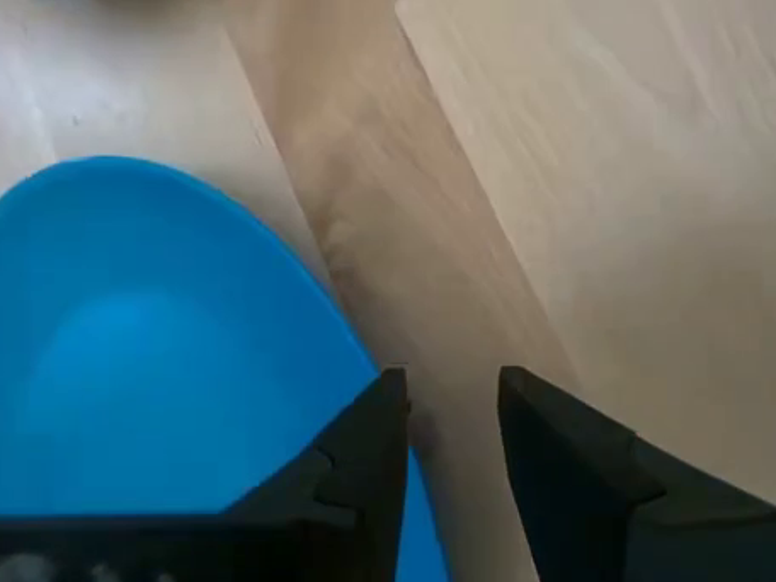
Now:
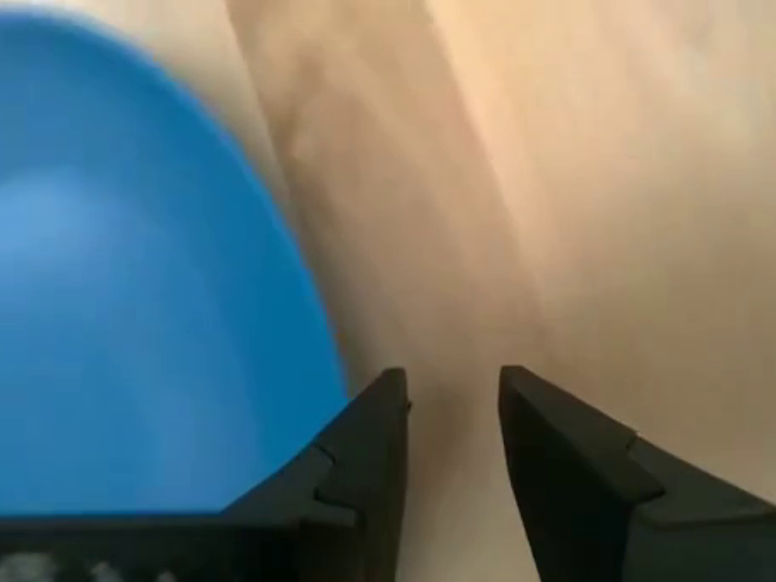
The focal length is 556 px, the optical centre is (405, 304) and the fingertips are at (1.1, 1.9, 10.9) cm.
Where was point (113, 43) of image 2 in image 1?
[174, 173]
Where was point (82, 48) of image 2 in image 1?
[151, 182]
